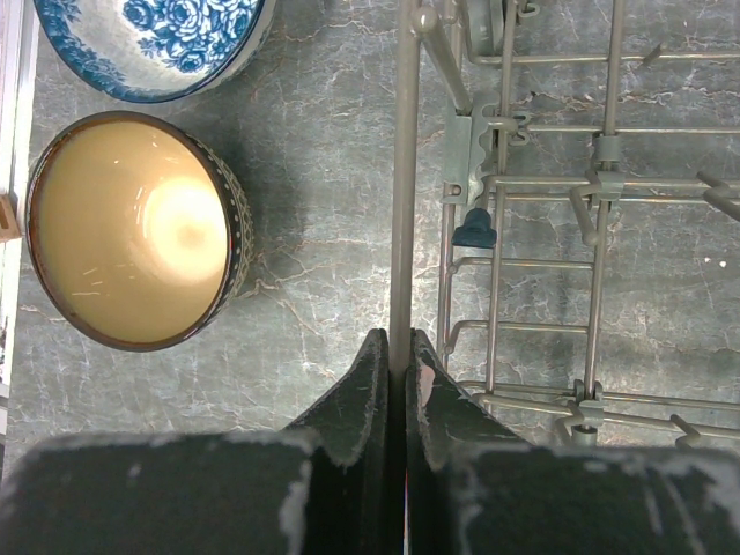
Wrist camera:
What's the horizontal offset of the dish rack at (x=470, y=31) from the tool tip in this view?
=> right: 3.4 centimetres
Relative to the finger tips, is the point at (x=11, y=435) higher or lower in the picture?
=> lower
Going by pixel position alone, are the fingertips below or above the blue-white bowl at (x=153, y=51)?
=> below
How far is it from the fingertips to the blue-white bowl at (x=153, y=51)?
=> 22.0 centimetres
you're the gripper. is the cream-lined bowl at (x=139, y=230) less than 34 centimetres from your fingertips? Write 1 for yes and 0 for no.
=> 1
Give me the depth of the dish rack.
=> 23.5 centimetres
